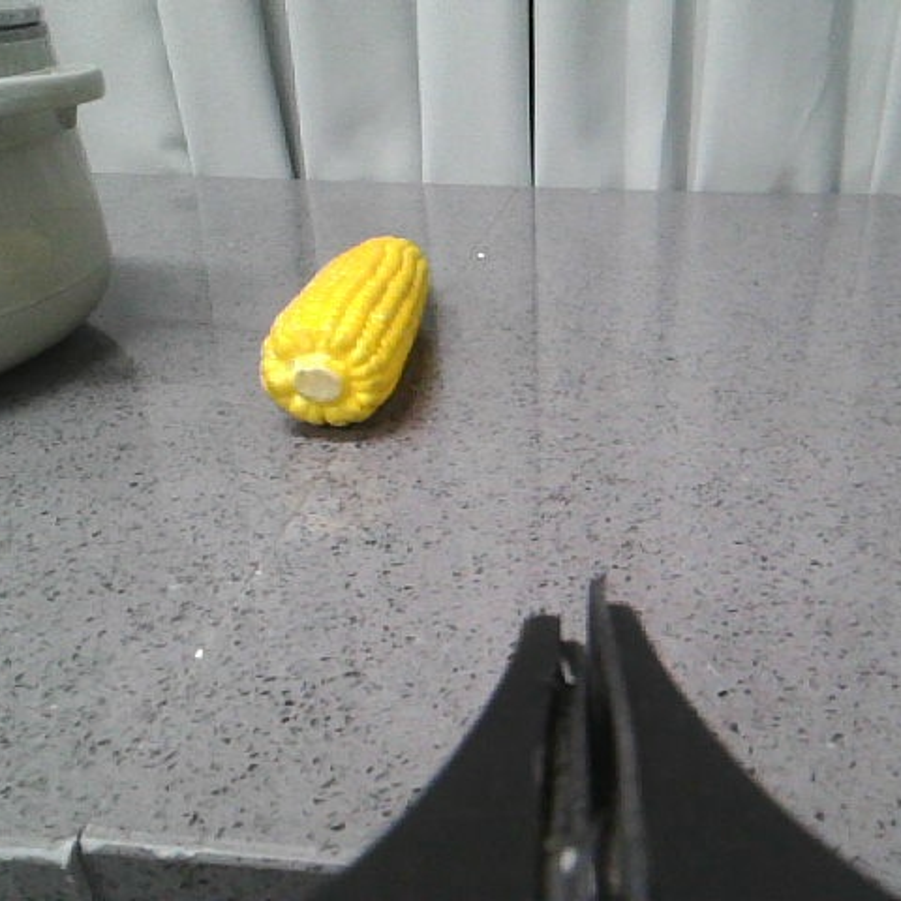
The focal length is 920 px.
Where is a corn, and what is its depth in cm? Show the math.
Position in the image: (338, 342)
Opposite edges: (295, 300), (406, 355)
Span in the image = sqrt((406 - 295)^2 + (355 - 300)^2) = 124 px
Physical span ≈ 4.6 cm
Distance = focal length * physical span / span in the image = 920 * 4.6 / 124 = 34.1 cm
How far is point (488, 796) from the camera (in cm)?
7.4
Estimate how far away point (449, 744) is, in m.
0.214
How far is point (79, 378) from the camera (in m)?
0.399
